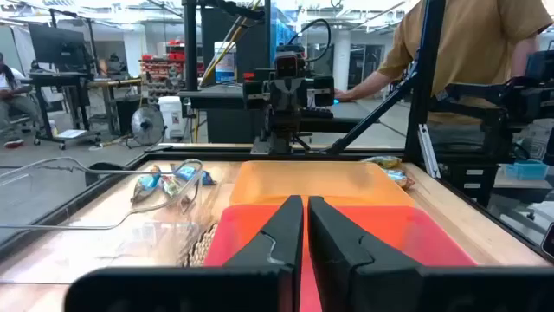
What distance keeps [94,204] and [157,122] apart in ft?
10.75

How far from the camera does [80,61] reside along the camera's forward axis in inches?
147.93

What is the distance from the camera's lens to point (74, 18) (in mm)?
3953

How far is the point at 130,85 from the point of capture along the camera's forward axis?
12.436 feet

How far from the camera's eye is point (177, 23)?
13.509 ft

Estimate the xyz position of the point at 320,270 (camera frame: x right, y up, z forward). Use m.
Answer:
(0.012, -0.033, 0.083)

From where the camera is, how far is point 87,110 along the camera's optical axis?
3930mm

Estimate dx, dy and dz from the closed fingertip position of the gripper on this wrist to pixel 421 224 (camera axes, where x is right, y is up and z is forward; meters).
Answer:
(0.164, -0.060, 0.230)

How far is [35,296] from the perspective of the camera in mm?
348

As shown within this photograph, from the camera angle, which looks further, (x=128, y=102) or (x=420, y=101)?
(x=128, y=102)

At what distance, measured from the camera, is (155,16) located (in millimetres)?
4086

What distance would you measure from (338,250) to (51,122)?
15.616 ft

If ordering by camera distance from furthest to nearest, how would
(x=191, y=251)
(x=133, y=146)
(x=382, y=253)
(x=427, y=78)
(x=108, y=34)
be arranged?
(x=108, y=34)
(x=133, y=146)
(x=427, y=78)
(x=191, y=251)
(x=382, y=253)

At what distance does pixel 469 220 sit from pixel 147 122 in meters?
3.65

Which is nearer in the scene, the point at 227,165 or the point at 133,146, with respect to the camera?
the point at 227,165

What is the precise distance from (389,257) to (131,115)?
435.8 centimetres

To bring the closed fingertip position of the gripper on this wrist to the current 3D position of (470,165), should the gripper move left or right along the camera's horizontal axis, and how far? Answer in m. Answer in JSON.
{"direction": "right", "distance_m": 0.515}

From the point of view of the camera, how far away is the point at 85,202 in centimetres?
55.0

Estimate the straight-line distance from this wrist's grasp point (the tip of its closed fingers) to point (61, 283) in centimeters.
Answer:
42.0

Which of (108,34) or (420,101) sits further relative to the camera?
(108,34)

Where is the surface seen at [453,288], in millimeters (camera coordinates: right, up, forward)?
(22, -16, 35)

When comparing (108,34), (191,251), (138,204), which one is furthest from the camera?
(108,34)

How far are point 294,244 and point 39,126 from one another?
16.341 feet

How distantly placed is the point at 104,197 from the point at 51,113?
14.046 feet

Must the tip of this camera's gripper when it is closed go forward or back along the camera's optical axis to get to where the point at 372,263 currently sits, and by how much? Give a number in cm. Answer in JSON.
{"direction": "back", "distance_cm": 5.1}

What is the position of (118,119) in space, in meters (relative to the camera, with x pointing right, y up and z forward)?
(-2.208, 0.545, 3.821)

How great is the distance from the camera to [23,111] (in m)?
3.78
